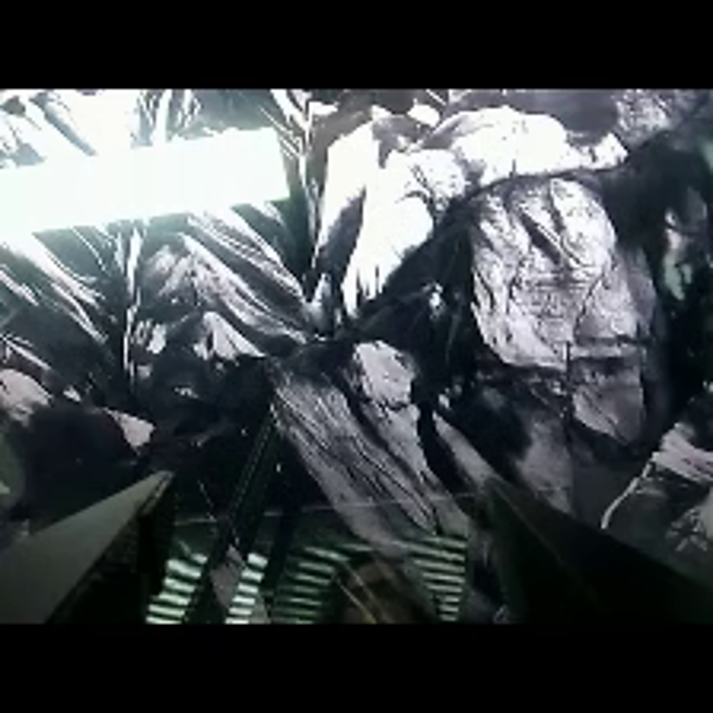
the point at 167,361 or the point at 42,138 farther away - the point at 167,361
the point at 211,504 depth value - 15.0 inches
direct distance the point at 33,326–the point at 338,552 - 7.5 inches
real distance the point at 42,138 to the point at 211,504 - 7.5 inches
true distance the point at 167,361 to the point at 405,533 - 5.8 inches
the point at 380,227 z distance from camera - 11.5 inches
